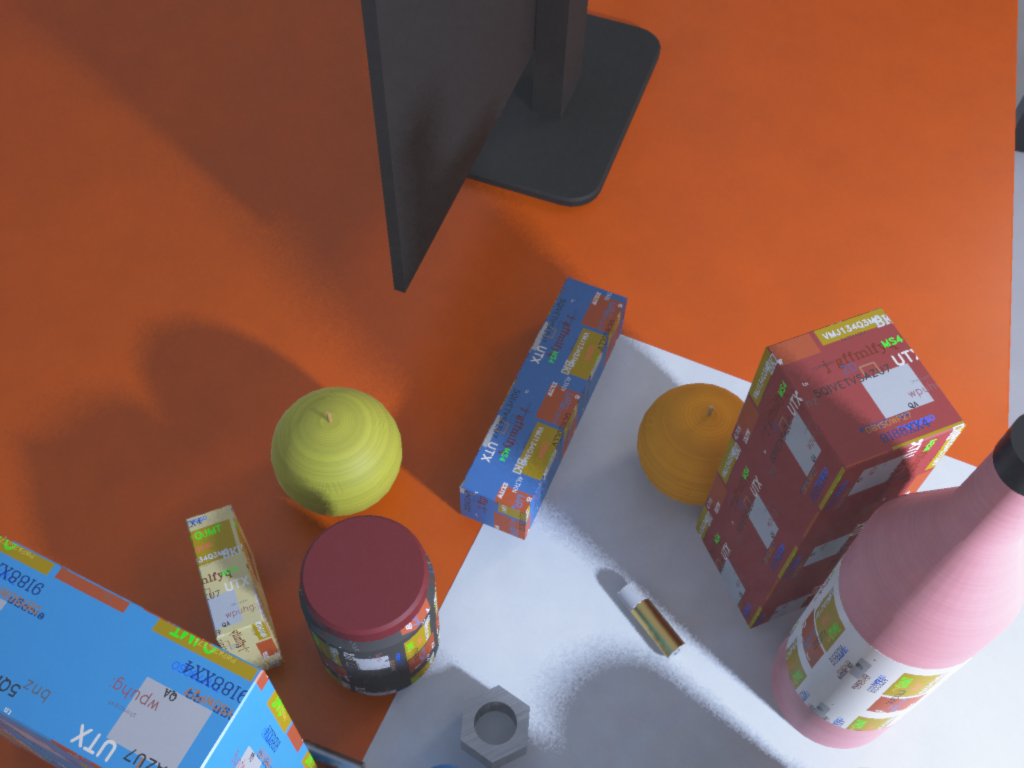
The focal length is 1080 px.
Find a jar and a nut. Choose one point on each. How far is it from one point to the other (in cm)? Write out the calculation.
Jar: at (371, 604), depth ~ 57.1 cm
Nut: at (490, 704), depth ~ 63.4 cm
Difference in the image plane ~ 9.4 cm
Depth difference = 63.4 - 57.1 = 6.3 cm
Distance = sqrt(difference in the image plane**2 + depth difference**2) = sqrt(9.4**2 + 6.3**2) = 11.3 cm
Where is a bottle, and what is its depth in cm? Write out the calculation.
Position in the image: (908, 604)
Opposite edges: (866, 522), (977, 652)
Size in the image = sqrt((977 - 866)**2 + (652 - 522)**2) = 171 px
Real size ~ 7.4 cm
Distance = focal length * real size / size in the image = 1080 * 7.4 / 171 = 46.7 cm
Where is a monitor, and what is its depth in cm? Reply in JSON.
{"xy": [466, 87], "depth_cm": 71.3}
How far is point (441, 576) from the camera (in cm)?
69.3
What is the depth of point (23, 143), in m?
0.888
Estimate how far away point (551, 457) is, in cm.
69.4
